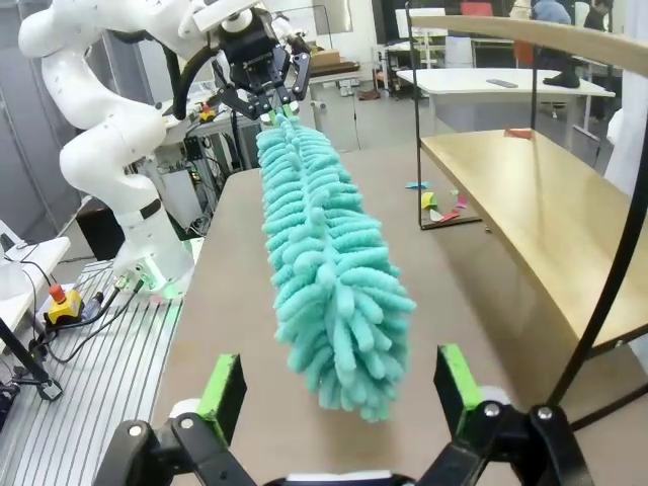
Input: distance camera the point at (56, 232)
a) 3.1 metres
b) 6.4 metres
c) 13.1 metres
d) 1.5 metres
Output: a) 3.1 metres
Input: camera to the point at (36, 96) distance pls
a) 2.7 metres
b) 5.7 metres
c) 12.2 metres
d) 1.3 metres
Output: a) 2.7 metres
Input: As seen in the photo, which lies farther from the camera: the point at (104, 279) or the point at (510, 74)?
a) the point at (510, 74)
b) the point at (104, 279)
Output: a) the point at (510, 74)
Input: Say the depth of the point at (458, 55).
a) 31.8 metres
b) 4.2 metres
c) 16.2 metres
d) 8.3 metres
Output: b) 4.2 metres
